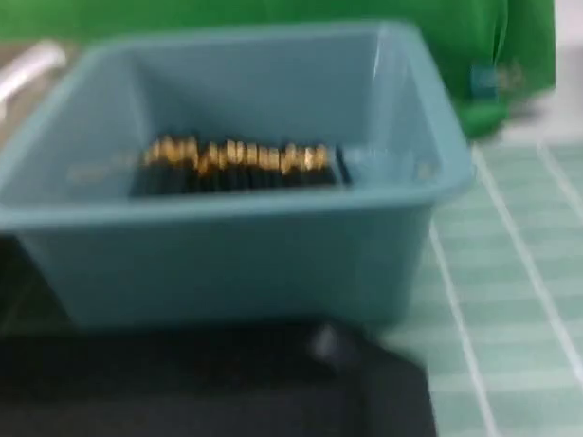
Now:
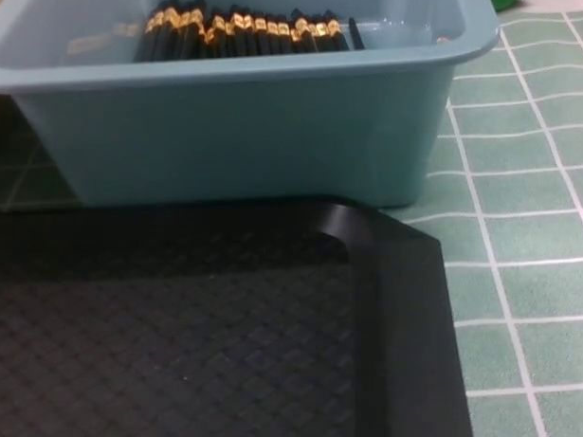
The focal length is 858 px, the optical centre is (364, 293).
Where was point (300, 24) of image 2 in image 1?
[289, 154]
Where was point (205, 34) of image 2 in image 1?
[199, 168]
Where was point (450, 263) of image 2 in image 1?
[435, 386]
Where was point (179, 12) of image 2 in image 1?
[174, 146]
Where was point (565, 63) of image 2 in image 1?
[541, 192]
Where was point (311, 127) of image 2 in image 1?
[301, 255]
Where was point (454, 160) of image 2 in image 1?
[438, 283]
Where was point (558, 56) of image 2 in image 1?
[534, 186]
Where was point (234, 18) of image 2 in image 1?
[227, 149]
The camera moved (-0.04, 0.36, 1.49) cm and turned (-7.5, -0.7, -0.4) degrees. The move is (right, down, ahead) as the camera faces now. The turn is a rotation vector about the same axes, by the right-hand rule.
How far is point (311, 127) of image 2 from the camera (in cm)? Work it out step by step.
Match in image 1: (301, 255)
Lens distortion: small
Without the rotation = (301, 255) rotated by (7.5, 0.7, 0.4) degrees = (311, 141)
Parallax in y = 141 - 127 = 14 px
Pixels from centre = 141 - 293 = -152 px
Depth = (focal length * move down - pixels from centre * move ahead) / parallax = (858 * 0.36 - (-152) * 1.49) / 14 = (308.88 - (-226.48)) / 14 = 535.36 / 14 = 38.2 cm
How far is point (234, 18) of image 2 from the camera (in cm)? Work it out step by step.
Match in image 1: (227, 149)
Lens distortion: small
Without the rotation = (227, 149) rotated by (7.5, 0.7, 0.4) degrees = (235, 30)
Parallax in y = 30 - 18 = 12 px
Pixels from centre = 30 - 293 = -263 px
Depth = (focal length * move down - pixels from centre * move ahead) / parallax = (858 * 0.36 - (-263) * 1.49) / 12 = (308.88 - (-391.87)) / 12 = 700.75 / 12 = 58.4 cm
